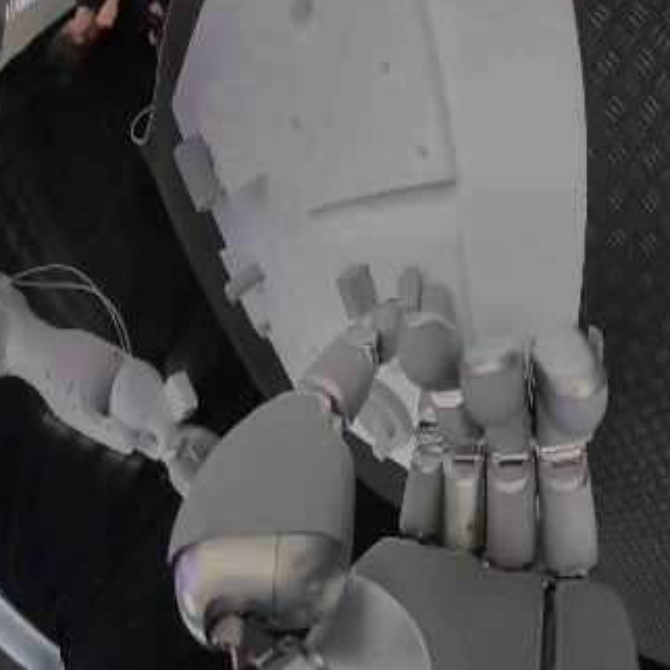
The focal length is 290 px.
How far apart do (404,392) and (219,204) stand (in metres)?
0.26

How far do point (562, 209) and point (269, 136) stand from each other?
0.17m

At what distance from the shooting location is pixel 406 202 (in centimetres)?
12.8

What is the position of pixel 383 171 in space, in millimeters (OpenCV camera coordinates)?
(20, -59, 119)

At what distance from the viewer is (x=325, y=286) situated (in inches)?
8.22

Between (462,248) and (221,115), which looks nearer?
(462,248)

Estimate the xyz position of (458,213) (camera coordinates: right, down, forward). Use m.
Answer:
(0.051, -0.043, 0.109)

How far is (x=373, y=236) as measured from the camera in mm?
143

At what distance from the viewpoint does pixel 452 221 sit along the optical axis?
0.11m

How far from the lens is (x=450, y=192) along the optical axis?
10.8 cm

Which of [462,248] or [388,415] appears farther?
[388,415]

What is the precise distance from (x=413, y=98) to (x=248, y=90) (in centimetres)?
12.7

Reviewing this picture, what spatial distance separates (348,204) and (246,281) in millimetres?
141

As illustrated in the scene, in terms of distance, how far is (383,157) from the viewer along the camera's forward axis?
11.5 cm

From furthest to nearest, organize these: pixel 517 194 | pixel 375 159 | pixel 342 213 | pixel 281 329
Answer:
pixel 281 329
pixel 342 213
pixel 375 159
pixel 517 194

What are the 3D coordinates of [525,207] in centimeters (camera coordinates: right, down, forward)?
(6.8, -4.1, 8.6)

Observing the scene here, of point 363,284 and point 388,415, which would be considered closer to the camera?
point 363,284

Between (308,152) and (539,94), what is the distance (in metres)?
0.12

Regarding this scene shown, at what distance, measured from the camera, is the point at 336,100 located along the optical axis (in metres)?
0.12

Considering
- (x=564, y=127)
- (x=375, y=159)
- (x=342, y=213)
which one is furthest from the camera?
(x=342, y=213)

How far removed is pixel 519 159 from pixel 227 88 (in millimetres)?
200

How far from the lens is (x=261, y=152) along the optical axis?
189mm

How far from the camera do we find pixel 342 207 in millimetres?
163
